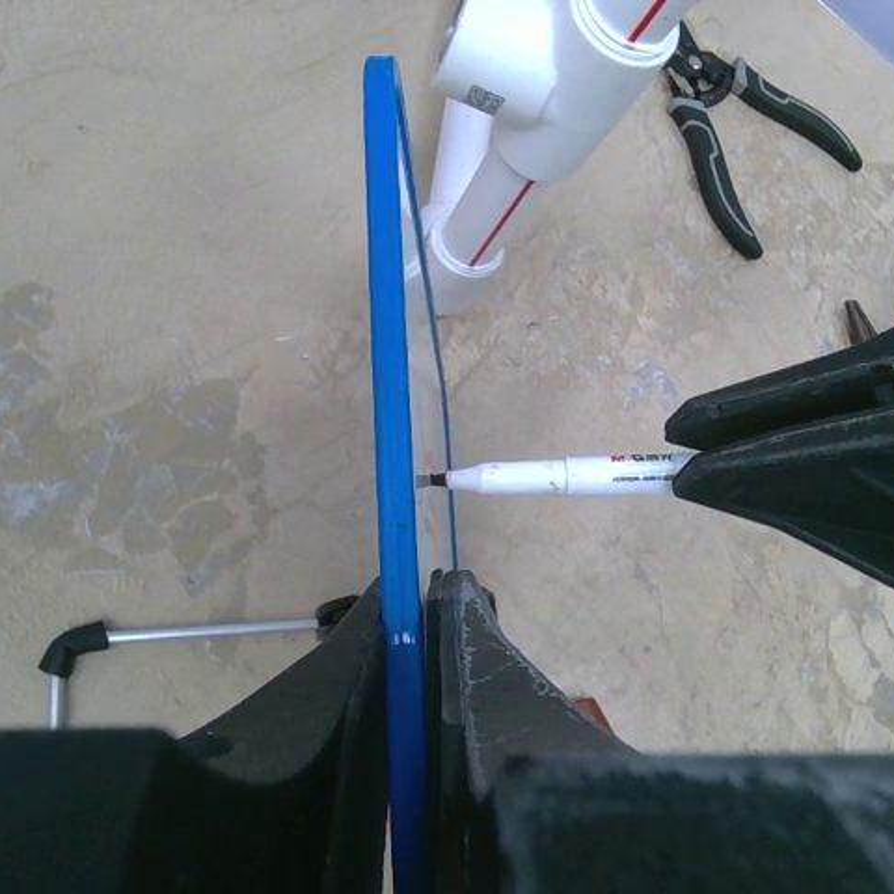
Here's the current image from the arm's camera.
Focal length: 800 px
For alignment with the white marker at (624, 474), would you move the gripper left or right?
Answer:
right
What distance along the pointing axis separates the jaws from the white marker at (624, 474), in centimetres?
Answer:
around 4.0 centimetres
